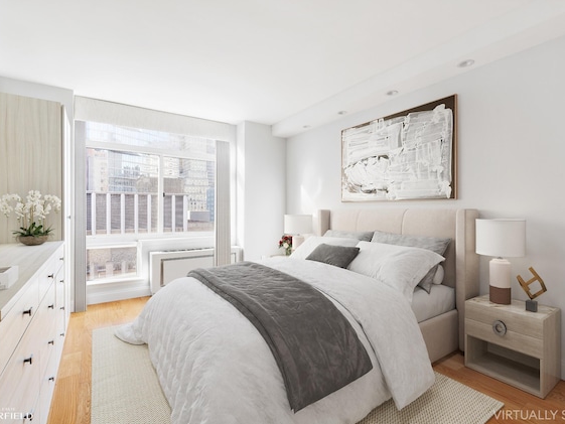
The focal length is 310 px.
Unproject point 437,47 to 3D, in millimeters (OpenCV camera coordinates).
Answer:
(1339, -1414, 2577)

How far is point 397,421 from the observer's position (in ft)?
5.75

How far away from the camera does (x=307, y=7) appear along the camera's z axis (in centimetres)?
214

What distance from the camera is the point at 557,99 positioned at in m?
2.14

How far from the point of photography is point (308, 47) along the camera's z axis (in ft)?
8.72

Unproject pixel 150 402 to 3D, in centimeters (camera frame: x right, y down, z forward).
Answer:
(-85, 123, 203)

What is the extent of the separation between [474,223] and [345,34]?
6.23ft

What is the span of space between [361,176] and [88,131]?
3.61 m

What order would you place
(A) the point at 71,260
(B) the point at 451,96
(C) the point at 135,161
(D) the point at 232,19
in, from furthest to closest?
(C) the point at 135,161
(A) the point at 71,260
(B) the point at 451,96
(D) the point at 232,19

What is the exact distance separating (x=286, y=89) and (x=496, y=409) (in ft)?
11.2

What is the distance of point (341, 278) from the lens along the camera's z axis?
7.77 feet

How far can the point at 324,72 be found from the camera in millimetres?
3120

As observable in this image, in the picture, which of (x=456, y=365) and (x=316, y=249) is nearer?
(x=456, y=365)

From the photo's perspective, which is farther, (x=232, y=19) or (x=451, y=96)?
(x=451, y=96)

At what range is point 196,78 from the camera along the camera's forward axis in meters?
3.28

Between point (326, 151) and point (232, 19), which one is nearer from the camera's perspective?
point (232, 19)

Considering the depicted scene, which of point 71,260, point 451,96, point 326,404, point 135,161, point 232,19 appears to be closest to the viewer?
point 326,404

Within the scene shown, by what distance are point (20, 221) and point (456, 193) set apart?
395cm

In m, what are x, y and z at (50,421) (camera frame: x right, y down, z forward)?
(-1.38, 1.25, 1.91)

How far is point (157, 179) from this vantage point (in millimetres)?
4718

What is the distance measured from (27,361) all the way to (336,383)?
1.44 m

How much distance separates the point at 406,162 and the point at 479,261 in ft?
3.90

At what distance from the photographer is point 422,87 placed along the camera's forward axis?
303 centimetres
